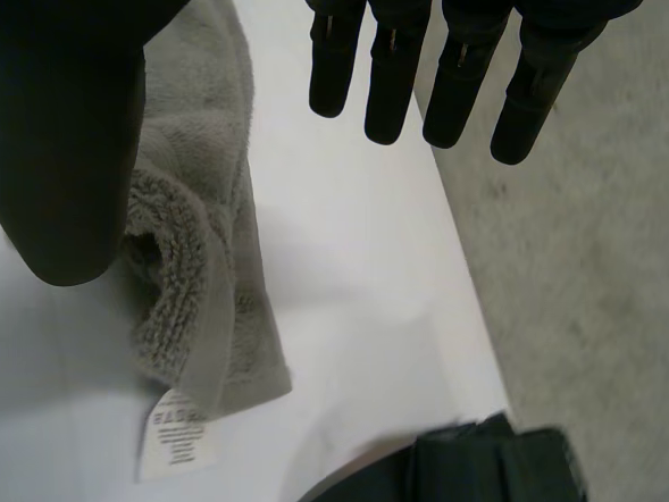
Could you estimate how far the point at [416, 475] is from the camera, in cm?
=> 26 cm
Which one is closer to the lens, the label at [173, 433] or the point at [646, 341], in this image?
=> the label at [173, 433]
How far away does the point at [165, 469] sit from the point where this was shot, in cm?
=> 21 cm
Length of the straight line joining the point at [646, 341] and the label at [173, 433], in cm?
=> 54 cm
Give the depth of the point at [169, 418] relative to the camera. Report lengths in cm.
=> 22 cm
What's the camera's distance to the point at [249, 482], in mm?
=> 242 mm
